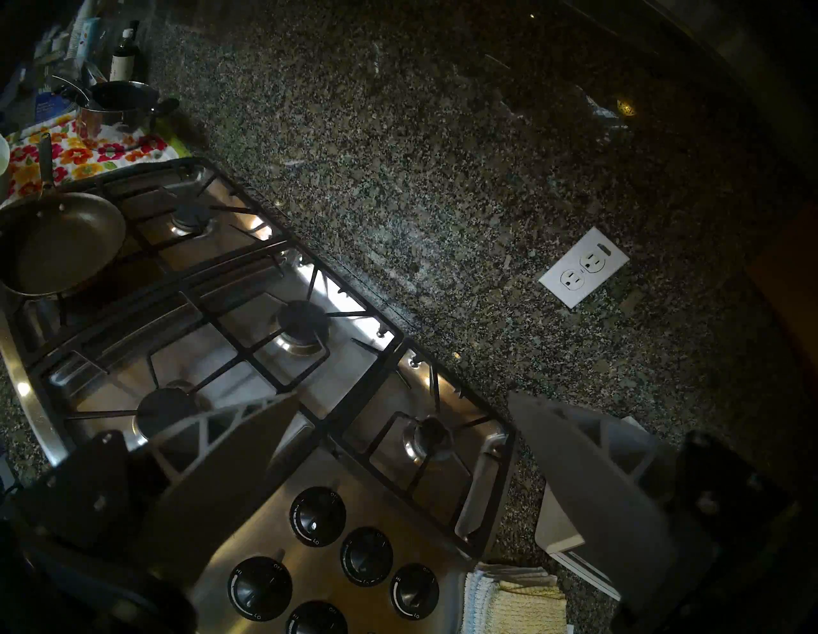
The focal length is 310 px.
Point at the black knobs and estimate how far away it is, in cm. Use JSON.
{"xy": [317, 517], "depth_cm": 33.9}
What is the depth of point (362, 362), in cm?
50.6
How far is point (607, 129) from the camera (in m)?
0.343
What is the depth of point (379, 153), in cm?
50.8
